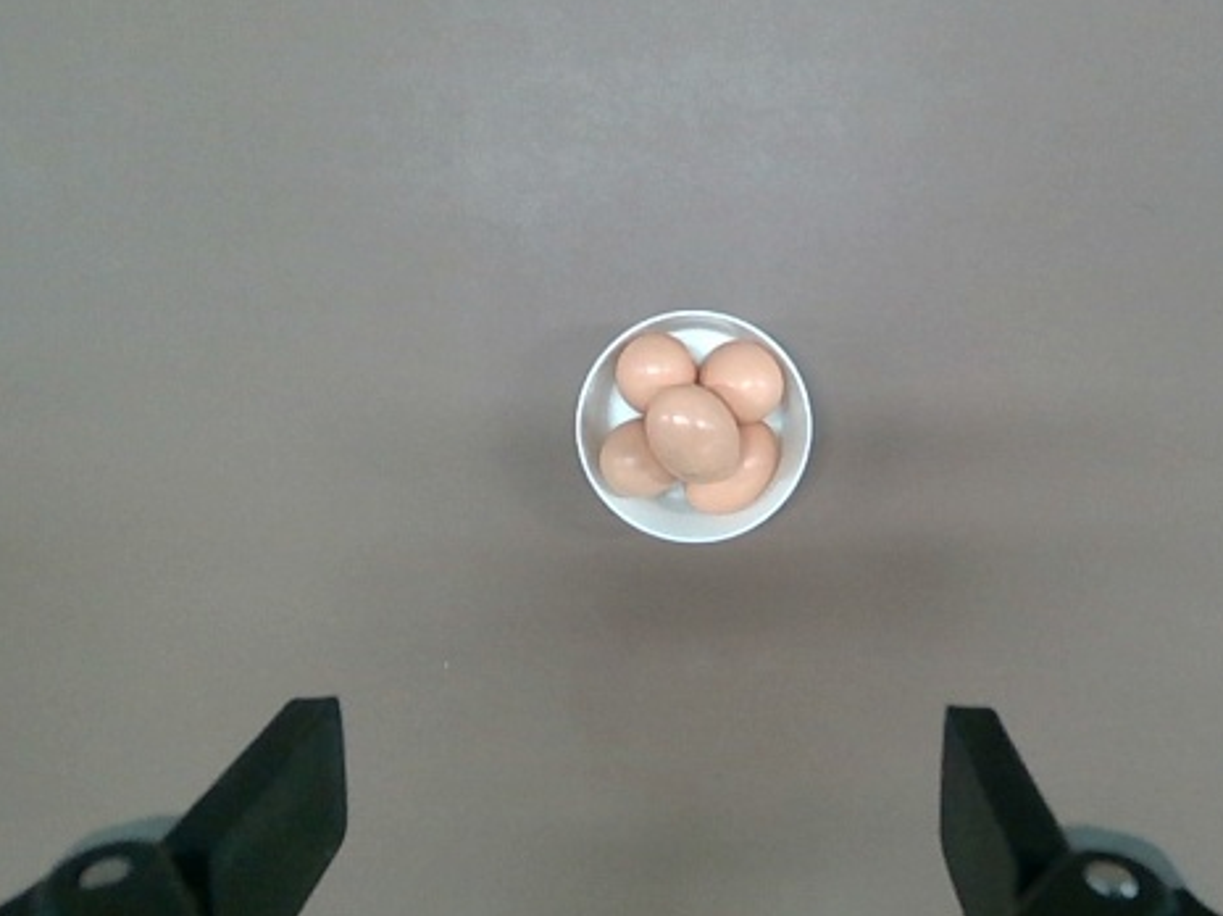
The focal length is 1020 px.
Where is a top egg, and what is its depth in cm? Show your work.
Pixel: (656, 364)
Opposite edges: (619, 386), (686, 348)
Size in the image = √((686 − 619)² + (386 − 348)²) = 77 px
True size ≈ 3.8 cm
Depth = focal length × true size / size in the image = 1020 × 3.8 / 77 = 50.3 cm
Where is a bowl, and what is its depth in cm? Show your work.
Pixel: (664, 517)
Opposite edges: (577, 427), (811, 427)
Size in the image = 811 − 577 = 234 px
True size ≈ 12.1 cm
Depth = focal length × true size / size in the image = 1020 × 12.1 / 234 = 52.7 cm
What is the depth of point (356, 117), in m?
0.55
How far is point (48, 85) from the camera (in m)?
0.54
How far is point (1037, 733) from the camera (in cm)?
58.8
